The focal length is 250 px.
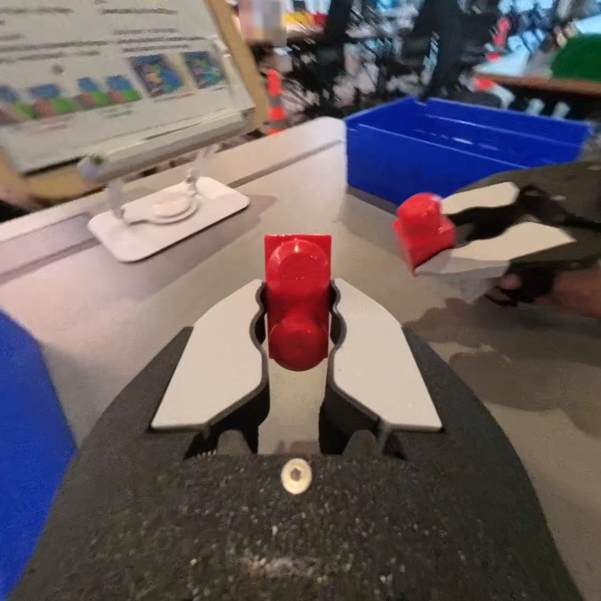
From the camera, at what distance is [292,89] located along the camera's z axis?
12.180 feet

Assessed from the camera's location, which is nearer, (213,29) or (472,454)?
(472,454)

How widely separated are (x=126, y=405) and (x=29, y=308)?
0.358 metres

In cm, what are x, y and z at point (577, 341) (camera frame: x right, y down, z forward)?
(27.4, 4.0, 25.0)

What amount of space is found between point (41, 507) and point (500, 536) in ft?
0.597

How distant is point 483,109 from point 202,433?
0.612m

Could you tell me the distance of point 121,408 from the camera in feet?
0.214

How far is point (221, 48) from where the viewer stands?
32.2cm

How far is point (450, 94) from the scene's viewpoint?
5.755 feet

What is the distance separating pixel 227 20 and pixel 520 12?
5.924 m

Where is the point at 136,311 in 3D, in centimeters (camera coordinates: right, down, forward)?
(-18.8, 1.3, 28.9)

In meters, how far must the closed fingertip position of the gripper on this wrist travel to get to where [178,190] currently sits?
0.441

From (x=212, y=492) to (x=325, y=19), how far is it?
3160 millimetres

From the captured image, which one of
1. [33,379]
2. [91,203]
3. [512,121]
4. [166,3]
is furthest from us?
[91,203]

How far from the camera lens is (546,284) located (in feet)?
0.594

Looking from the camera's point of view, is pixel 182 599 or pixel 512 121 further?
pixel 512 121

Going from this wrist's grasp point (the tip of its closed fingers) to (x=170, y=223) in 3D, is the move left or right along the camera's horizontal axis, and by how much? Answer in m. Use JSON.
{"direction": "left", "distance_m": 0.205}

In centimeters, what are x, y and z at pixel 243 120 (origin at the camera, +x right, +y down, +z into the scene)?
(-7.4, -23.6, 33.1)

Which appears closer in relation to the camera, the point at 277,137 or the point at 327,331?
the point at 327,331

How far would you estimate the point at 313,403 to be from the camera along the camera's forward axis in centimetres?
21.6

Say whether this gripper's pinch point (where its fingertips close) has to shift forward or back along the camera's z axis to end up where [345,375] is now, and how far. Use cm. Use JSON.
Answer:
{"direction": "back", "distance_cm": 6.9}

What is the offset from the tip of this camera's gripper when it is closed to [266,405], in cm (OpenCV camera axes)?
(-0.9, 4.0, -6.8)

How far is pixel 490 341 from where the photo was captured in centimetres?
25.2

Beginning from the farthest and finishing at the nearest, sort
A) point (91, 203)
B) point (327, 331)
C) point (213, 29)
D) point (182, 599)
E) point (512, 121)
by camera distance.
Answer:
point (91, 203)
point (512, 121)
point (213, 29)
point (327, 331)
point (182, 599)

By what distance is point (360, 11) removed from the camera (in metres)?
3.288

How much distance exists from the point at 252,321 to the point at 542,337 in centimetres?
30.6

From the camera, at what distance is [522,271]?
180 mm
